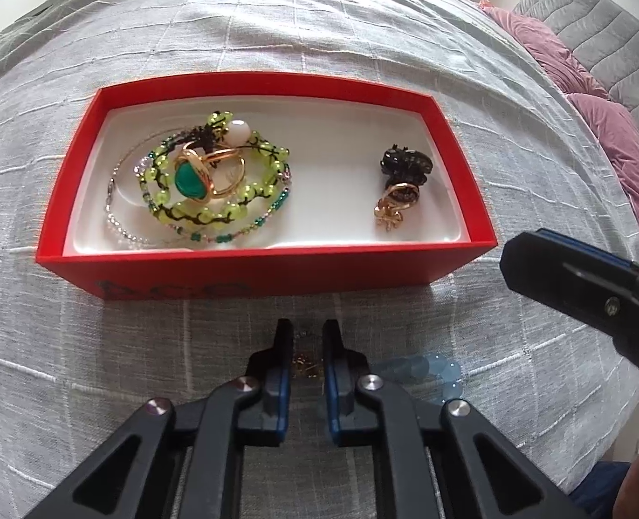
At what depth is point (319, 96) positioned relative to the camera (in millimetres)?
129

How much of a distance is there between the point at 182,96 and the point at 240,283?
0.096 m

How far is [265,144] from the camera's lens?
0.112m

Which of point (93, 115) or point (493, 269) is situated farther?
point (493, 269)

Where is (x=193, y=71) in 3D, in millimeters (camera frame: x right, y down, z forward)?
(-101, -154, 181)

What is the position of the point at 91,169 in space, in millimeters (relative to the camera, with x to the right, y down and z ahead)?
(-99, -39, 92)

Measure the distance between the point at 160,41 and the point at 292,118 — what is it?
8.68 inches

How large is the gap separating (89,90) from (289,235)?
23.3 cm

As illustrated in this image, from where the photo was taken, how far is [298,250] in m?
0.084

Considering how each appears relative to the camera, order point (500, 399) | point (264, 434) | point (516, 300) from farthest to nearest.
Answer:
point (516, 300), point (500, 399), point (264, 434)

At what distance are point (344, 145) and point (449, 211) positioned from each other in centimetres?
5.8

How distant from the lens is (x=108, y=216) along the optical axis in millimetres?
93

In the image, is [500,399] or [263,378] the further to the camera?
[500,399]

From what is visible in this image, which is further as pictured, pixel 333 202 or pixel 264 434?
pixel 333 202

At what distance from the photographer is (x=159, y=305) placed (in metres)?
0.119

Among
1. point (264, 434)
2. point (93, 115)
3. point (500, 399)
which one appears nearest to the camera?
point (264, 434)

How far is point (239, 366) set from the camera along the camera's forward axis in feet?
0.393

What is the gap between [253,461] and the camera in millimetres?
105

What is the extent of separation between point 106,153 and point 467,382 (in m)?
0.224

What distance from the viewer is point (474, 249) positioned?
10.4cm

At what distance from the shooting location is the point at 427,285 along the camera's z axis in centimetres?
15.5

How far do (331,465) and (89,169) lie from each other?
17.5 cm

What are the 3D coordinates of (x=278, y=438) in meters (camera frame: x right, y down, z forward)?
(-0.011, 0.049, 0.067)
